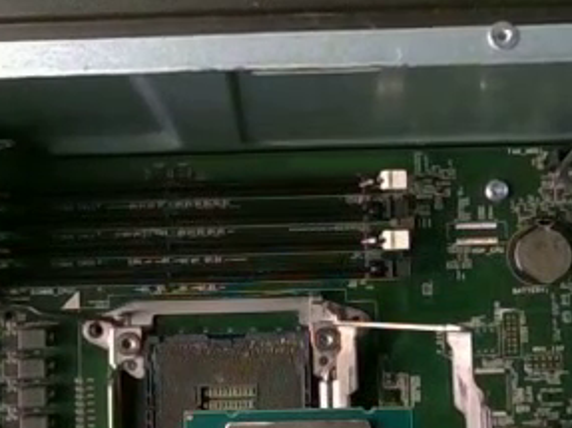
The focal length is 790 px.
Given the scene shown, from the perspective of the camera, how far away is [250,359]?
11.08 inches

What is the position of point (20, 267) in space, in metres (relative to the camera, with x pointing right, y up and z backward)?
(-0.097, -0.020, -0.284)

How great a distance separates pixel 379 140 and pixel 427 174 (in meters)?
0.03

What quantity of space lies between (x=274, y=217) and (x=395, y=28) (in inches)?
5.95

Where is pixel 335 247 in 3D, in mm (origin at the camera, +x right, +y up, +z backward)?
(18, -12, -285)

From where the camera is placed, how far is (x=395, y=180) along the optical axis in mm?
272

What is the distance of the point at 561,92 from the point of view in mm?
216

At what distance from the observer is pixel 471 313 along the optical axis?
287 mm

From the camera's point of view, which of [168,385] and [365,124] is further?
[168,385]

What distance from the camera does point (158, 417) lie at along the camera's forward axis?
27.9 centimetres

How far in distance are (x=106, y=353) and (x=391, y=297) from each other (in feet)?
0.34

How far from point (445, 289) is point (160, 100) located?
132mm

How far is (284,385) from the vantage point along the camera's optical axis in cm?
28.1

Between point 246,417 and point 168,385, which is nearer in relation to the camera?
point 246,417

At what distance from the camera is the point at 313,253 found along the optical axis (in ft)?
0.94

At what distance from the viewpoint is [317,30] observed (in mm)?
141

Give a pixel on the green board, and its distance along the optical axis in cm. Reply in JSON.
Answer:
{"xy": [517, 321], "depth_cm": 28.7}

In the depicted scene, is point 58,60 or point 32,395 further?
point 32,395
